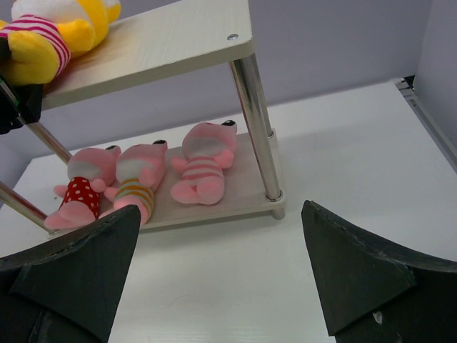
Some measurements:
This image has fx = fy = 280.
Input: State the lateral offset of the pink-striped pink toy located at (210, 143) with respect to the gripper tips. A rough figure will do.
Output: 3cm to the left
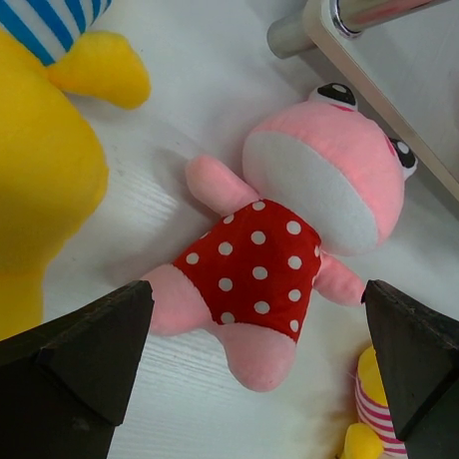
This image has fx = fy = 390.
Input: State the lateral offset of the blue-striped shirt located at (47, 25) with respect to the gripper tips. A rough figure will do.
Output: 7cm to the left
